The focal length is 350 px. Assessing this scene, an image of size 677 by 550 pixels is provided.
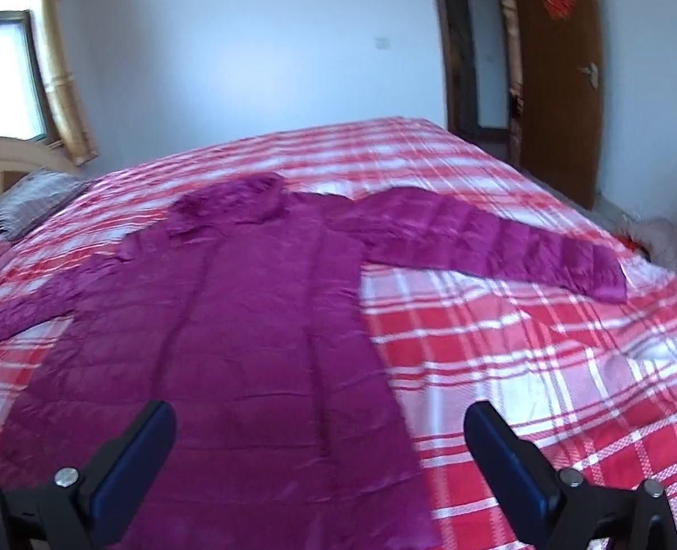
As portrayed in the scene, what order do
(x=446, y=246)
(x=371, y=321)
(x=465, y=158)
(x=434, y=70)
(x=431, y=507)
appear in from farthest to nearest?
(x=434, y=70), (x=465, y=158), (x=446, y=246), (x=371, y=321), (x=431, y=507)

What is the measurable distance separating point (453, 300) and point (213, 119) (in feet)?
7.833

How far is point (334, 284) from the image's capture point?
37.1 centimetres

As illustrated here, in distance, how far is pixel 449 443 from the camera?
22.4 centimetres

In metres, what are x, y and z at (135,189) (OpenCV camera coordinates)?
(-0.676, -0.303, 1.000)

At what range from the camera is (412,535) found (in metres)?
0.165

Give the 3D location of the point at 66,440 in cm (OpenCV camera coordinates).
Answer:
(-26.4, 15.6, 22.9)

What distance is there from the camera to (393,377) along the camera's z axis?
274 millimetres

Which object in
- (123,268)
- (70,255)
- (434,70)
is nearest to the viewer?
(123,268)

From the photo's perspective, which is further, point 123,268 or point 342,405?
point 123,268

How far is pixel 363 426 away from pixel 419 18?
2.600m

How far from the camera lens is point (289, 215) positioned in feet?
1.766

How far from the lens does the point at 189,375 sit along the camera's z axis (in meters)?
0.281

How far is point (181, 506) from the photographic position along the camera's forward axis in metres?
0.191

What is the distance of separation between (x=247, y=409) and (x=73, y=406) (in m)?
0.204

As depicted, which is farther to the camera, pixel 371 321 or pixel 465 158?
pixel 465 158

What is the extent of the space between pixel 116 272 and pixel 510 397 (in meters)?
0.561

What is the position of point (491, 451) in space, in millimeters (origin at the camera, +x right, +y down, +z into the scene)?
(47, 51, 86)

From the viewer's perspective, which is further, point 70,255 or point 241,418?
point 70,255

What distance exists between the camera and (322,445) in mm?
226

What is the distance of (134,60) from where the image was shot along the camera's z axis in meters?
1.826

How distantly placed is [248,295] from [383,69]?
2.308 metres

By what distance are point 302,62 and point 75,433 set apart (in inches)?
95.33
